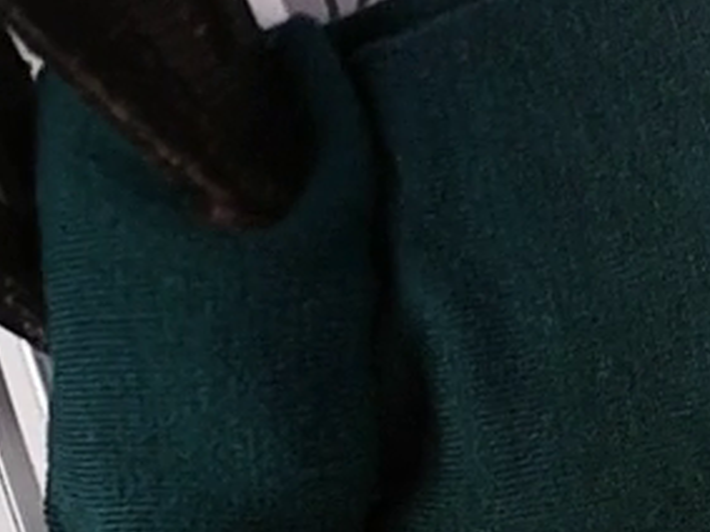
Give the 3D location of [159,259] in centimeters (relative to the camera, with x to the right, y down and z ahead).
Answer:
(-2.0, -0.1, 8.5)

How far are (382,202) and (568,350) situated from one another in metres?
0.03

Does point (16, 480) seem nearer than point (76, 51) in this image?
No

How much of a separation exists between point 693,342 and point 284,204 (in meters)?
0.04

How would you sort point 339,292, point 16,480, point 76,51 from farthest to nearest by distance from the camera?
1. point 16,480
2. point 339,292
3. point 76,51

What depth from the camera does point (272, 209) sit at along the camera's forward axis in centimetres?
8.7

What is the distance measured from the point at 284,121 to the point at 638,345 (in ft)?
0.15

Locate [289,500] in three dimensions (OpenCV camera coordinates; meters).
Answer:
(-0.006, 0.024, 0.084)

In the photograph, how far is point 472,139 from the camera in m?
0.10

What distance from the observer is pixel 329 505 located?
8.7cm

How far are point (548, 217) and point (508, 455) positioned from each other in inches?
1.03

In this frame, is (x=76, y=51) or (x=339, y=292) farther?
(x=339, y=292)

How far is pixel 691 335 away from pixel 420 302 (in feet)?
0.10

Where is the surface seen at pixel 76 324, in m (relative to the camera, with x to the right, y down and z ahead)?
(-0.029, 0.007, 0.086)

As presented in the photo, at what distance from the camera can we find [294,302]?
88mm

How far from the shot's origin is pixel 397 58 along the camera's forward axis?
0.326ft

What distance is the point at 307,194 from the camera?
0.299ft

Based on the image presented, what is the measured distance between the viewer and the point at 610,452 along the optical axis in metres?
0.09

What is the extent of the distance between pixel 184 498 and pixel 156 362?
0.046ft

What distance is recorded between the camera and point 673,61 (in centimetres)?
8.3

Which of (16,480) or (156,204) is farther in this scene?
(16,480)

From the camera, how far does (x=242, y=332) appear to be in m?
0.09

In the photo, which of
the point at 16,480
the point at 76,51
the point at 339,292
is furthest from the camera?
the point at 16,480
